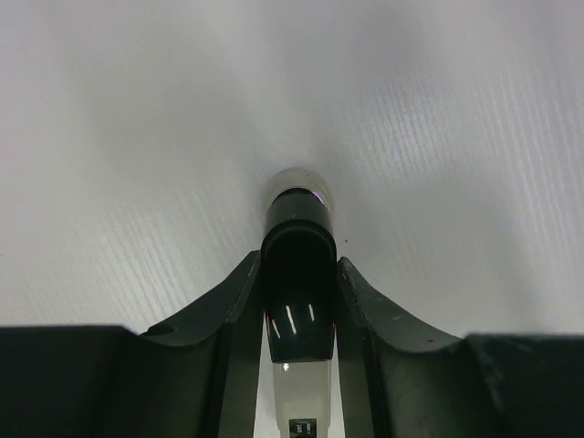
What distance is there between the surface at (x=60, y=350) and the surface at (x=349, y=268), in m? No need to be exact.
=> 0.10 m
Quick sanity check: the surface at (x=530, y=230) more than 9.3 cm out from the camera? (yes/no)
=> yes
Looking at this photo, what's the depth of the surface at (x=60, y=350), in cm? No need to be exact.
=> 3 cm
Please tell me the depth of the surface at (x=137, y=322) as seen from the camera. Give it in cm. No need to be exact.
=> 20 cm
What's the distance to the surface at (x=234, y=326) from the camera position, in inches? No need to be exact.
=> 3 in
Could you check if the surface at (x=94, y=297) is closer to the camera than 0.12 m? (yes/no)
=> no
